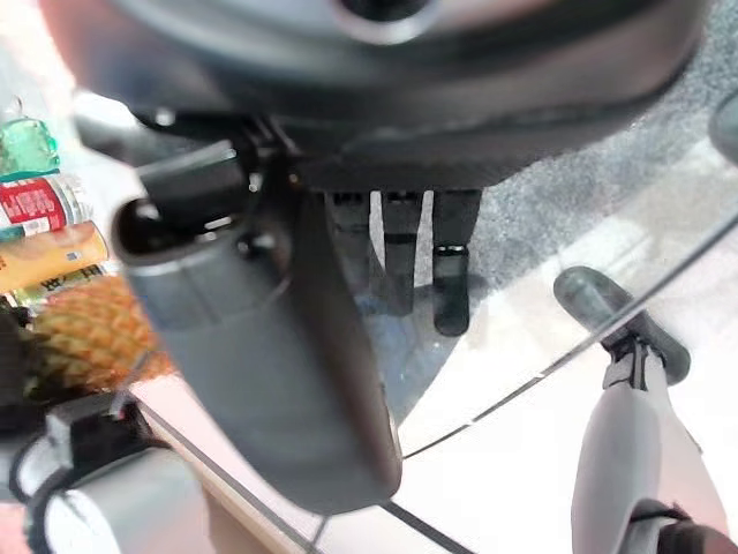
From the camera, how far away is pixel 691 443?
29.2 cm

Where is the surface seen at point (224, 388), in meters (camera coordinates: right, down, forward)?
(-0.026, 0.018, 0.063)

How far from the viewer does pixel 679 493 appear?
23.5cm

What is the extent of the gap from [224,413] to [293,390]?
1.5 centimetres

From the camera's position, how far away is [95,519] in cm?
17.2

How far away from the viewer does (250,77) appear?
1.62 inches

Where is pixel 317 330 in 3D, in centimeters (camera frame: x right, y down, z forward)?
(-0.9, 0.8, 6.3)

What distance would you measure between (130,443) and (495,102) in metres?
0.254

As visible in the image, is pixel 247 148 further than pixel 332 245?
No

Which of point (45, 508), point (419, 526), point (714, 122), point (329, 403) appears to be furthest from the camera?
point (419, 526)

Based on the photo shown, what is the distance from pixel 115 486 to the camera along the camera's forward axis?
0.182 m

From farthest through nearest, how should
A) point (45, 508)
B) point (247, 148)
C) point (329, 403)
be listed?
point (45, 508) > point (329, 403) > point (247, 148)

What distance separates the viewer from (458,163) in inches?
2.42

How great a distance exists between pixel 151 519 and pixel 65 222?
0.364 m

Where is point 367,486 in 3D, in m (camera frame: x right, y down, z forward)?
(0.000, 0.051, 0.089)

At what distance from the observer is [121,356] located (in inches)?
9.69

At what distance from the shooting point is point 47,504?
0.581 feet

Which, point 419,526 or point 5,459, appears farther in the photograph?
point 419,526

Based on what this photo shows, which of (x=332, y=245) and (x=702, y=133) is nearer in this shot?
(x=332, y=245)

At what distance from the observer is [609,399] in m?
0.350

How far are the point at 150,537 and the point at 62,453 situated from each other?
0.065 metres

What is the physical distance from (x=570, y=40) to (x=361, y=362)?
63 mm
